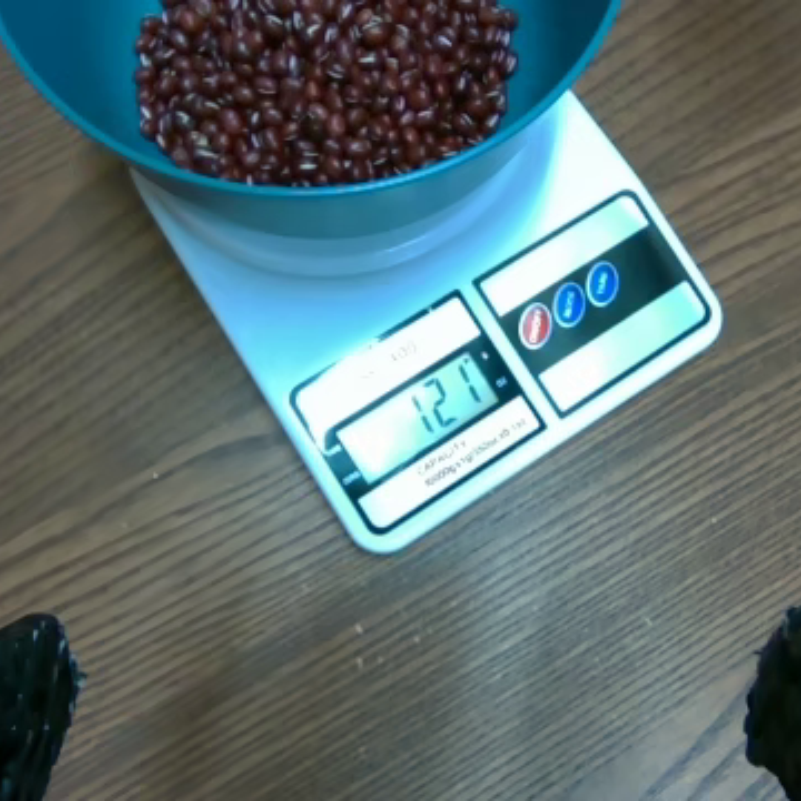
**Question:** What's the actual width across the display at x=441, y=401 in millimeters? Roughly is fine.
**Answer:** 20 mm.

**Question:** Check the length of the display at x=441, y=401. Answer in millimeters. Roughly is fine.
**Answer:** 51 mm.

**Question:** From the camera, how far is the display at x=441, y=401 in millimeters? Roughly is fine.
**Answer:** 240 mm.

